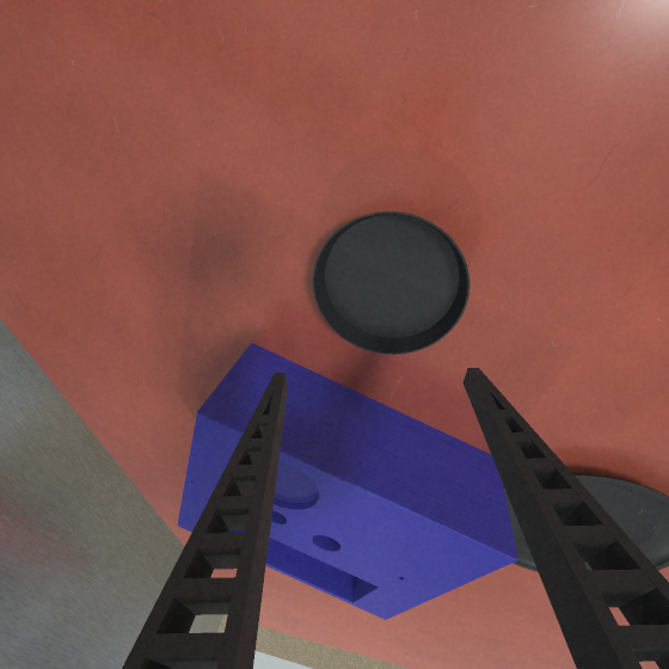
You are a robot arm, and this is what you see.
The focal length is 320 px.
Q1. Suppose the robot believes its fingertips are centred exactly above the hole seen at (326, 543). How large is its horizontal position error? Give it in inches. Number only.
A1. 6.5

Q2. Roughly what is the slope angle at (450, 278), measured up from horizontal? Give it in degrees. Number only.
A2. 0

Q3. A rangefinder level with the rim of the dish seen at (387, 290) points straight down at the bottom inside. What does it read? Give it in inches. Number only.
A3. 0.4

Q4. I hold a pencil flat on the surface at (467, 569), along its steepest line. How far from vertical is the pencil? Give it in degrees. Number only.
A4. 90

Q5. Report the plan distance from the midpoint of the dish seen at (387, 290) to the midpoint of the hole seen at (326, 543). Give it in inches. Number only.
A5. 6.8

